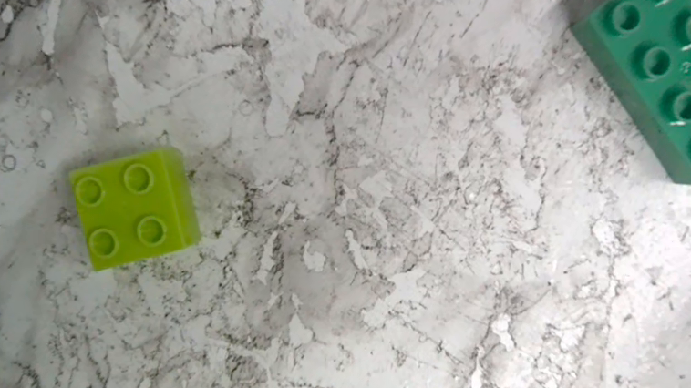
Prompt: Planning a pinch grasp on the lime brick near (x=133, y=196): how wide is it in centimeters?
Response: 3.4 centimeters

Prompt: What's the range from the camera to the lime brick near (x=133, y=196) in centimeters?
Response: 19.2 centimeters

